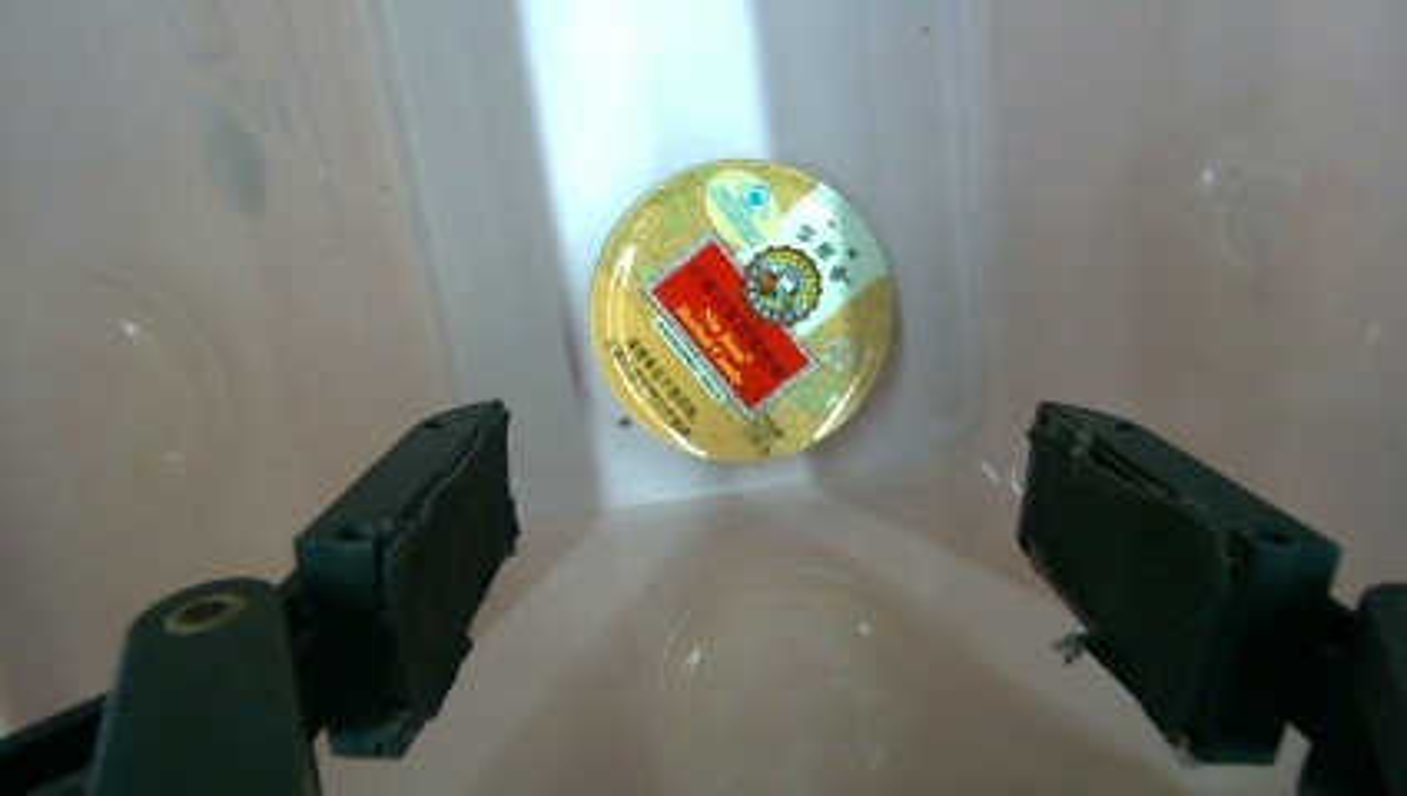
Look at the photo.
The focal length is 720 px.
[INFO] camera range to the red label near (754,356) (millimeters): 166
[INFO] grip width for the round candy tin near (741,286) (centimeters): 7
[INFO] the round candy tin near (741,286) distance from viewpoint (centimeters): 16
